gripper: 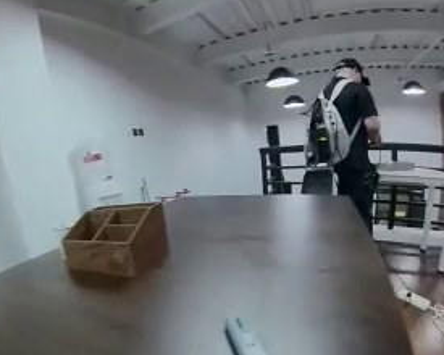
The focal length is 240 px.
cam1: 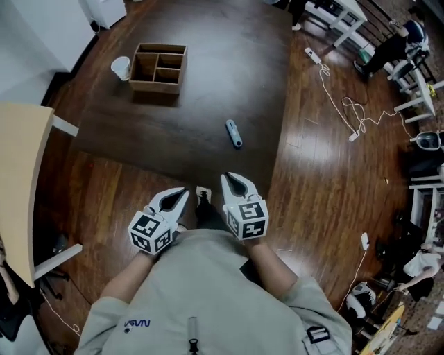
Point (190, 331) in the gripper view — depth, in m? 0.26 metres
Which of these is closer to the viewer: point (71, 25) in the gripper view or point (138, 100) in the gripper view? Point (71, 25) in the gripper view
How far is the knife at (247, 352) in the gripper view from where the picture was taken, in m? 0.21 metres
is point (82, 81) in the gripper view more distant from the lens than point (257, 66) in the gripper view No
